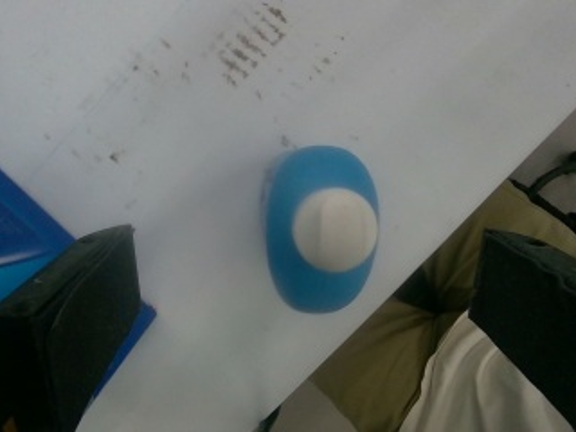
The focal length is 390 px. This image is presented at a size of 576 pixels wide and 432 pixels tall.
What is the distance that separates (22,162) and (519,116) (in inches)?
16.85

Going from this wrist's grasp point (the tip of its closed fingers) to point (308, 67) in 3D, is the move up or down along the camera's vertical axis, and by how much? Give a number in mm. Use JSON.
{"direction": "up", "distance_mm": 132}

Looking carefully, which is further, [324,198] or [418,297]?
[418,297]

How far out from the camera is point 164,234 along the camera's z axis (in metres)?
0.332

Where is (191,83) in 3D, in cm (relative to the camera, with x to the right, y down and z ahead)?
(-8.1, -11.0, 32.1)

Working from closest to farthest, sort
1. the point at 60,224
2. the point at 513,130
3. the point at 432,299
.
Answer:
the point at 60,224
the point at 513,130
the point at 432,299

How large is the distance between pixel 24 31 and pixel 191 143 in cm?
16.3

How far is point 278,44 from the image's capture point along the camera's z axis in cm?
32.4

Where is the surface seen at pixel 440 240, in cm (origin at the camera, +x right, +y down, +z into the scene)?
(13.5, 2.2, 35.7)

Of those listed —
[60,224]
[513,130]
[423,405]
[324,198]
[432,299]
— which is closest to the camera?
[324,198]

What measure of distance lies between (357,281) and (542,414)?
34.8 cm

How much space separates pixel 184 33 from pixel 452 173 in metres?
0.258

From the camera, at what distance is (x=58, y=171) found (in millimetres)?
319

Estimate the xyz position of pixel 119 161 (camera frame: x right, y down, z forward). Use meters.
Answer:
(-0.143, -0.046, 0.322)

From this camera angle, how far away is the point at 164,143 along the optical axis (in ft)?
1.064

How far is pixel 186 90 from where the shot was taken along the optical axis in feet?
1.055

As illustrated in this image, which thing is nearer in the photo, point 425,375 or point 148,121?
point 148,121

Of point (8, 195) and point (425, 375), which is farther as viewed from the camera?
point (425, 375)

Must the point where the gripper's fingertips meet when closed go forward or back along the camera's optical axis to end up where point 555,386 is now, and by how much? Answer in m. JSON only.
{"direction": "back", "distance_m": 0.039}

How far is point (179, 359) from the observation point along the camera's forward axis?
34.5 cm

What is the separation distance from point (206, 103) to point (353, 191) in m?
0.209

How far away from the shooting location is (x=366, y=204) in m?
0.148

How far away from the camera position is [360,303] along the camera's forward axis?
14.03 inches

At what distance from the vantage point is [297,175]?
17.1cm

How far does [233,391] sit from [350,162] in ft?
0.877

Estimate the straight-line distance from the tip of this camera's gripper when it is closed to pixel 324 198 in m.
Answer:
0.038

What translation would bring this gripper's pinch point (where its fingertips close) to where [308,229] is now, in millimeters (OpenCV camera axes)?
(5, -3, 35)
